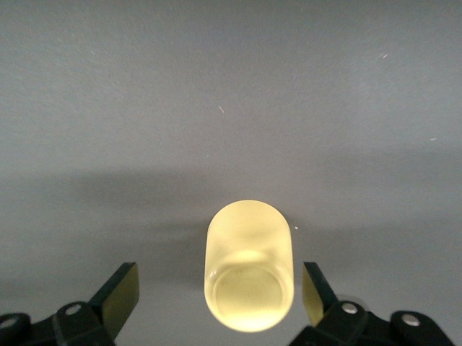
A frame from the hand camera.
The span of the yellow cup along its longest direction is 10 centimetres.
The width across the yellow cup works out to 6 centimetres.
